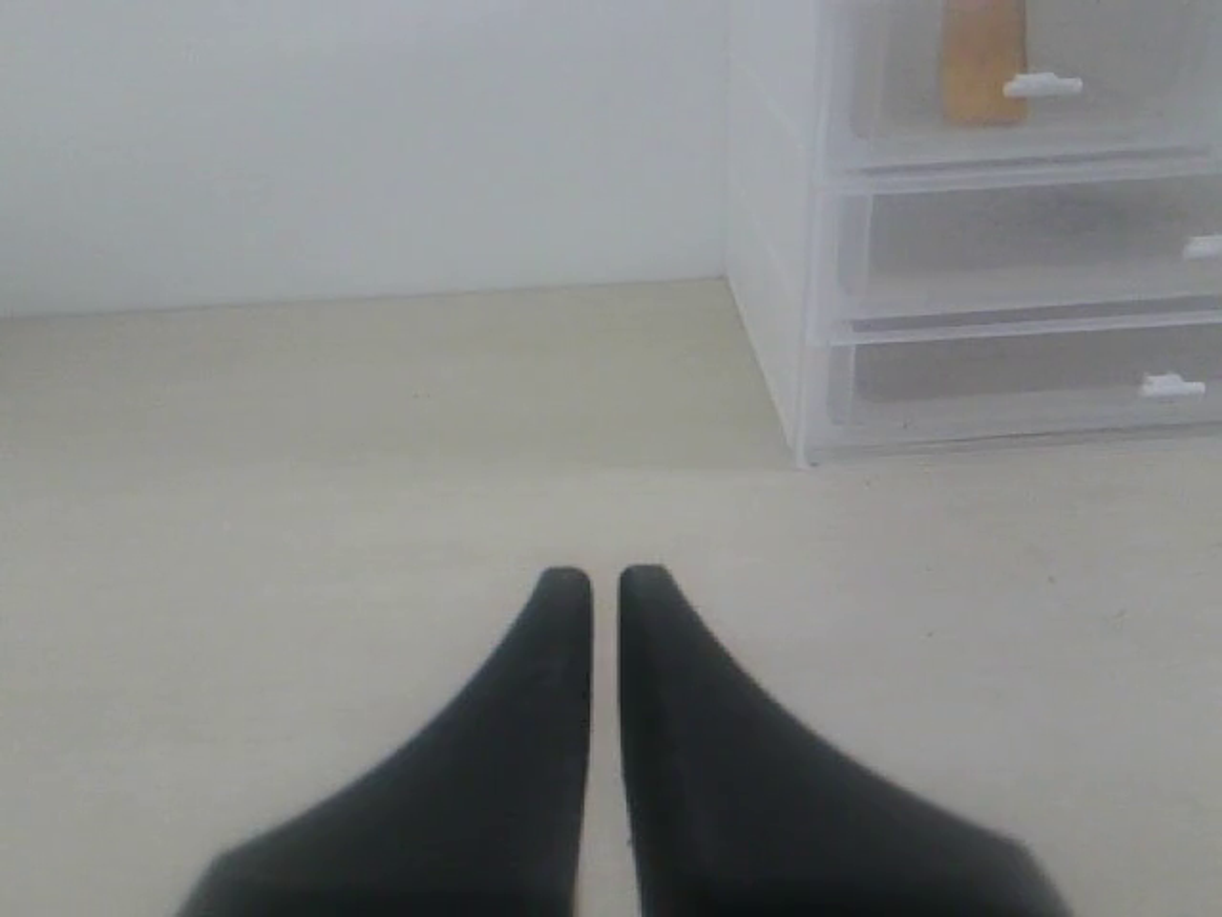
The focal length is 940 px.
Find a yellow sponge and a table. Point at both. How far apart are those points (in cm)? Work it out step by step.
Yellow sponge: pixel (984, 58), depth ≈ 38.7 cm
Table: pixel (289, 480), depth ≈ 48.9 cm
Offset across the image ≈ 36.5 cm
Depth offset = 48.9 - 38.7 = 10.2 cm
Distance = √(offset across the image² + depth offset²) = √(36.5² + 10.2²) = 37.9 cm
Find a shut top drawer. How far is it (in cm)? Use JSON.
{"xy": [1131, 79], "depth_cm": 39.1}
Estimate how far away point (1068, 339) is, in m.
0.452
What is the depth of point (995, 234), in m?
0.426
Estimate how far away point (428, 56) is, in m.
0.599
